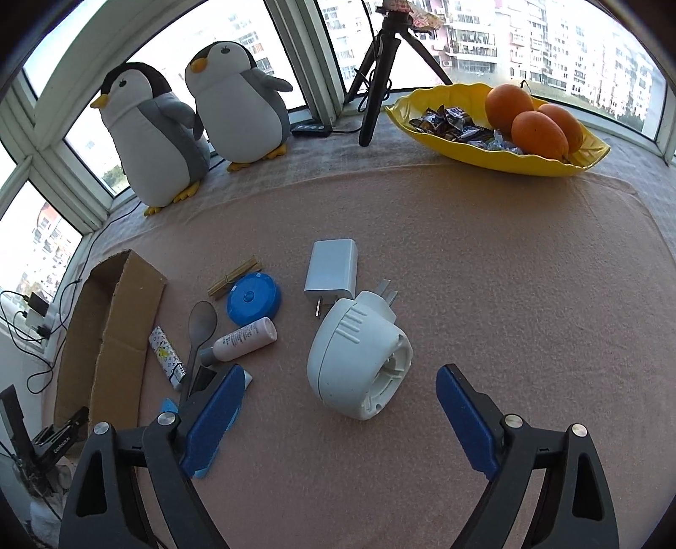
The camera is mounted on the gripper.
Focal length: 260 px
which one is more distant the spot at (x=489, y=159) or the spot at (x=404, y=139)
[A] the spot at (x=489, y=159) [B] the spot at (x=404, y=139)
B

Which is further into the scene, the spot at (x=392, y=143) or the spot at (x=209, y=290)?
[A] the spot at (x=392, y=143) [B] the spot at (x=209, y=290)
A

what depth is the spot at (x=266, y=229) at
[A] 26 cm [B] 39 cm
A

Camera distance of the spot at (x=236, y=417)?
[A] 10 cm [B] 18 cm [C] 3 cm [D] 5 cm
B

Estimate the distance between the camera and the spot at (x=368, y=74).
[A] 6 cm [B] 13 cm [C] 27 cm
C

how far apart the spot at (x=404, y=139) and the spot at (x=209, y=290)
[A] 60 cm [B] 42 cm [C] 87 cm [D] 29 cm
D

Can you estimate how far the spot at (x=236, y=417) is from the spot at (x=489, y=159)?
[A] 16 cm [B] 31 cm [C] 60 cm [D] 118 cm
B

